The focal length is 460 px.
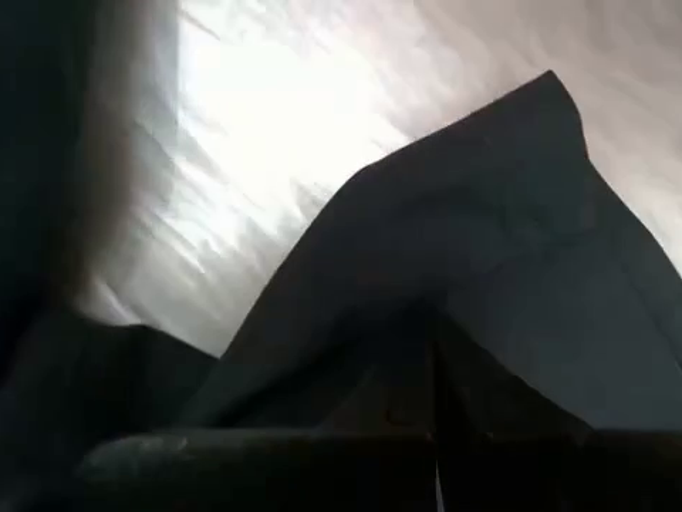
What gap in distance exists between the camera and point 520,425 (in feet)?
0.186

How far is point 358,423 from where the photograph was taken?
0.059m

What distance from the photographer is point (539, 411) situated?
0.199 feet

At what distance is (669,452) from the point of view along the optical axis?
0.032 m

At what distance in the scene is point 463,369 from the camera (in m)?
0.075

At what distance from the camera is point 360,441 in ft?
0.116

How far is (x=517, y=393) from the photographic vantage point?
0.066m

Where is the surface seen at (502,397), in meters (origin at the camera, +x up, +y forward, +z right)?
(-0.020, 0.064, 0.023)

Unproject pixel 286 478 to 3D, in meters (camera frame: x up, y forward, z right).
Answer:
(-0.017, 0.035, -0.004)

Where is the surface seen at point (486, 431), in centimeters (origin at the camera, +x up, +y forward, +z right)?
(-2.3, 5.8, 1.9)

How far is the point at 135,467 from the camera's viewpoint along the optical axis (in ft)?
0.117

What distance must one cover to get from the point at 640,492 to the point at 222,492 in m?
0.032

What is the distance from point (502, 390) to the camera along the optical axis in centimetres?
6.7
